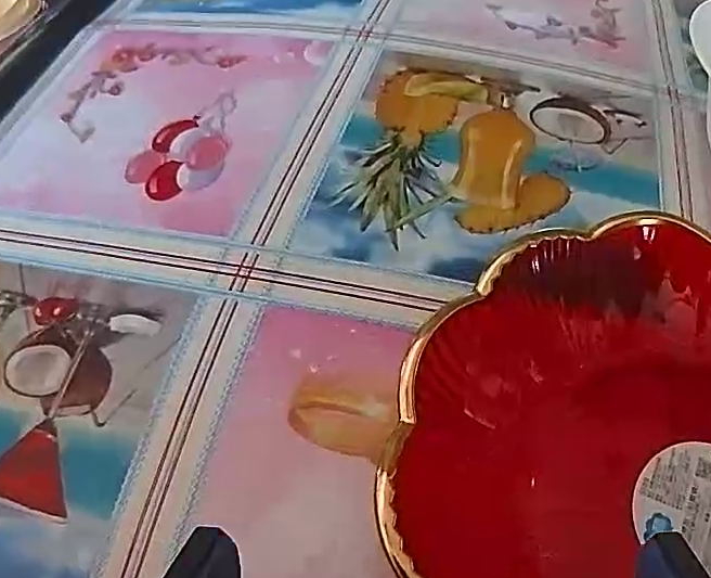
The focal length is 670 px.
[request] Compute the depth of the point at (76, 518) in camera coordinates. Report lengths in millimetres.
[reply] 161mm
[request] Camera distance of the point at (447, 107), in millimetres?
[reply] 262mm
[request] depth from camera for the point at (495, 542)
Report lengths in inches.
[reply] 5.7in
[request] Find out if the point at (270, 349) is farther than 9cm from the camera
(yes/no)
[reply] yes
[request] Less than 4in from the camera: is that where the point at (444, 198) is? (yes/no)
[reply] no
